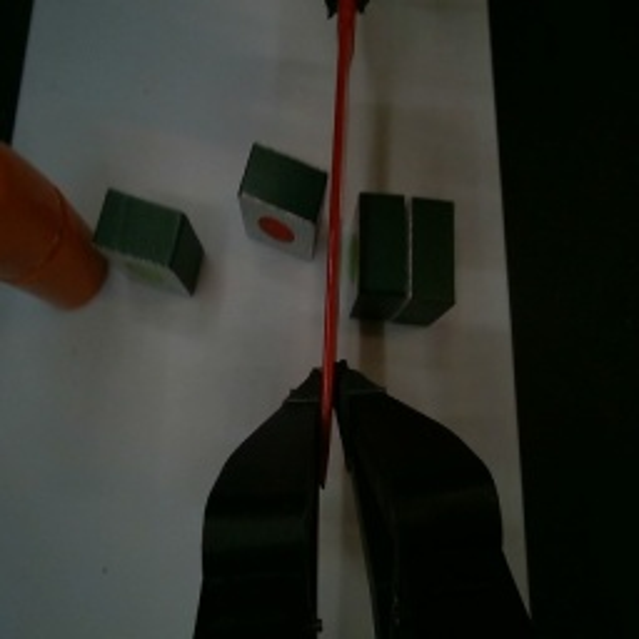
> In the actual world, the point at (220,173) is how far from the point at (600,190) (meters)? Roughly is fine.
Roughly 0.22 m
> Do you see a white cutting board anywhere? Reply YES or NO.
YES
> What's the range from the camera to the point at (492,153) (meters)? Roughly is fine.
Roughly 0.22 m
